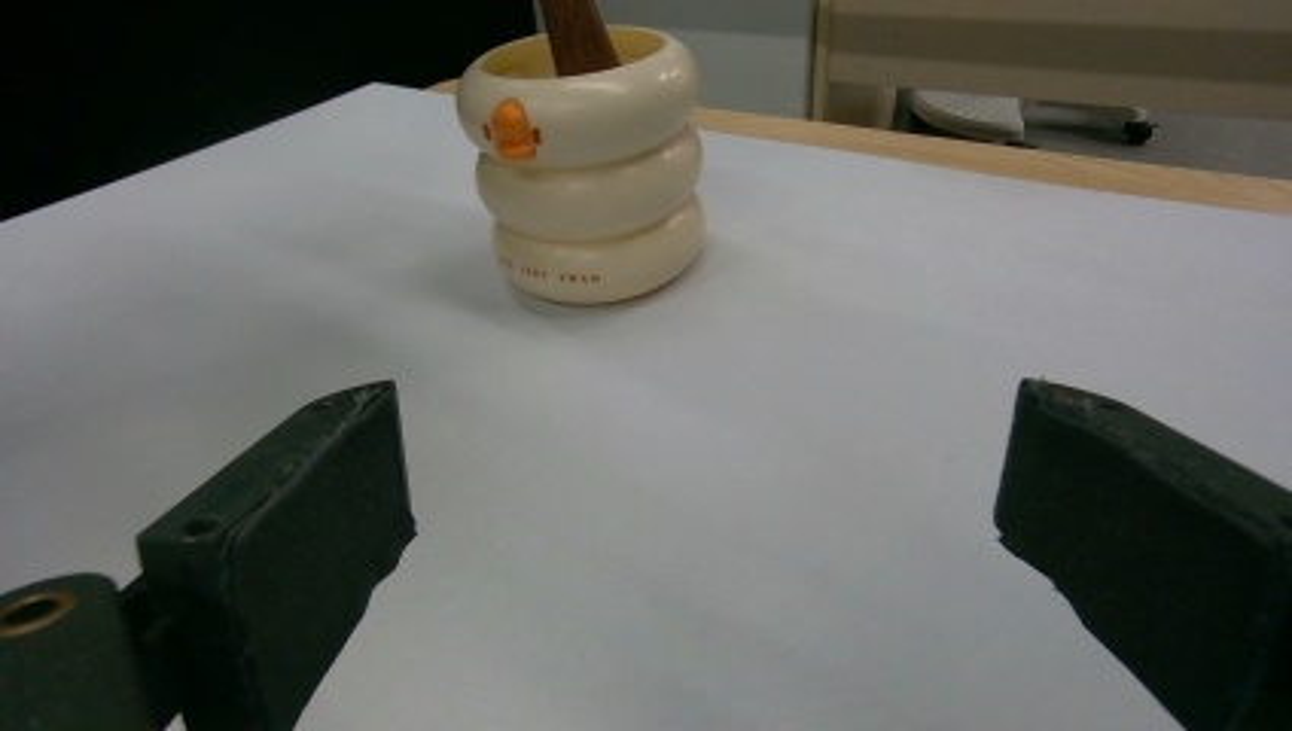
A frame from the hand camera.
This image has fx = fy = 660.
Looking at the picture, what's the actual width of the cream holder located at (589, 159) (centimetres)? -> Close to 9.9 cm.
Work out how far the cream holder located at (589, 159) is from the brush handle located at (586, 50). I need it in centimetres. -> Approximately 5.4 cm.
